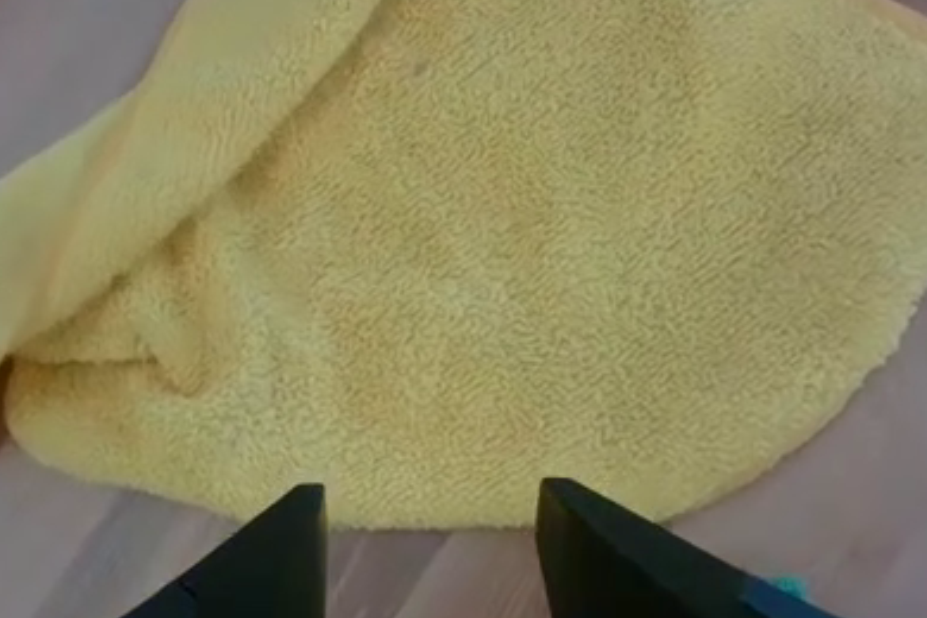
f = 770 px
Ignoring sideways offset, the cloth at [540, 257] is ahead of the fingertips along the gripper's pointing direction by 11.5 cm.
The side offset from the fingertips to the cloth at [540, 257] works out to 4.0 cm to the right.
